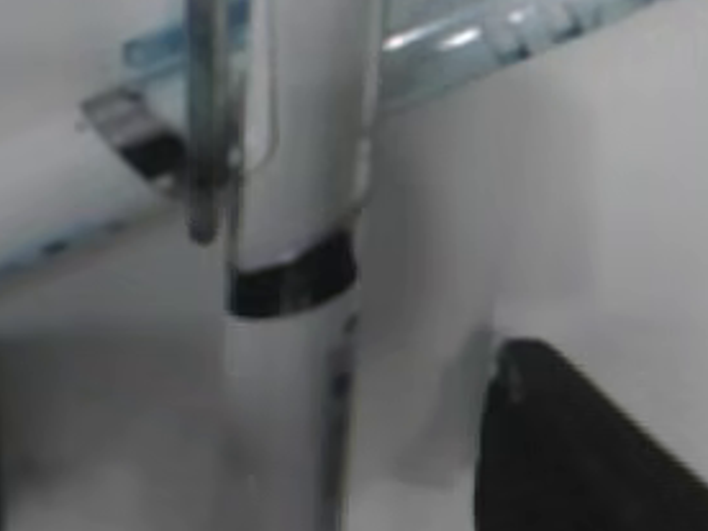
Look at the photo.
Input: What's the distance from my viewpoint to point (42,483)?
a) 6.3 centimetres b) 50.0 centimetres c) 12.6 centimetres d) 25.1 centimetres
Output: c) 12.6 centimetres
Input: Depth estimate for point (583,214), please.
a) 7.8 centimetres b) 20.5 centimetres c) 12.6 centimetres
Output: c) 12.6 centimetres
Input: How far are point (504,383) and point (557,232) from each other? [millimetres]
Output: 20 millimetres.
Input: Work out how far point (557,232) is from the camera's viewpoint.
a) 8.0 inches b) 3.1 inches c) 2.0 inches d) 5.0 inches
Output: d) 5.0 inches
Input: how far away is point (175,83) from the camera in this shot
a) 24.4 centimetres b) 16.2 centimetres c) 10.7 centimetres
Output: c) 10.7 centimetres
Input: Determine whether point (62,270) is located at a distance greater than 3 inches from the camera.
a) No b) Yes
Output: b) Yes
